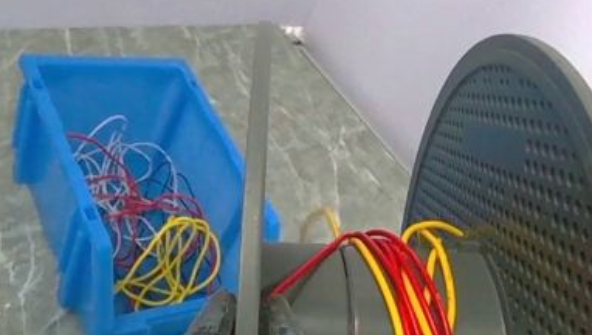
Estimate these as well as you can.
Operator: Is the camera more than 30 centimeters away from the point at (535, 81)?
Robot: Nope.
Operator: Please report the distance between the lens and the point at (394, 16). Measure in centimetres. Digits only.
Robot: 91.8
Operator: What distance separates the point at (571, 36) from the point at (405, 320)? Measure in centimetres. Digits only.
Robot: 67.8
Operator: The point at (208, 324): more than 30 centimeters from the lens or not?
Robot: Nope.
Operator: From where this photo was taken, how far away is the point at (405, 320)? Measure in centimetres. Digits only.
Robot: 15.2
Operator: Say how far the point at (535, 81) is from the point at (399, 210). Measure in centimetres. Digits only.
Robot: 66.2
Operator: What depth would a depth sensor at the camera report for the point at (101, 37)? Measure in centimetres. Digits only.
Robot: 80.1
